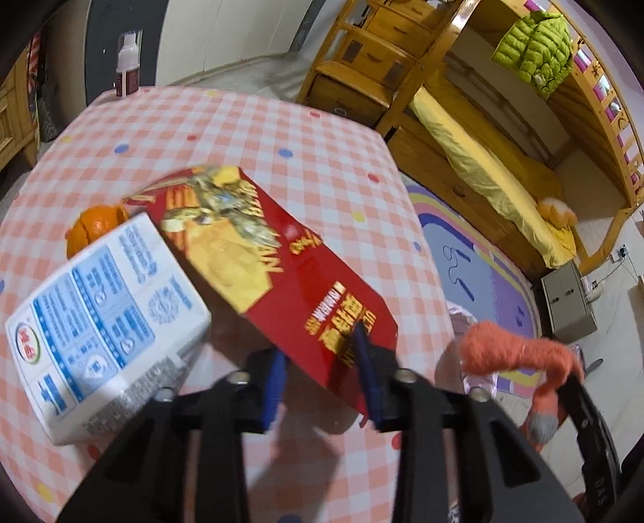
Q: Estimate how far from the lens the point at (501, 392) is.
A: 30.6 in
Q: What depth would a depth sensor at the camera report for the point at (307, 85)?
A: 39.2 in
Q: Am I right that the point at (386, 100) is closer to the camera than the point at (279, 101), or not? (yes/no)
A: no
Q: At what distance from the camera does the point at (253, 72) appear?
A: 48.7 in
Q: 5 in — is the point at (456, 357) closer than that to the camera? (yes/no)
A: no
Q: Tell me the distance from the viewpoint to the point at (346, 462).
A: 4.5 in
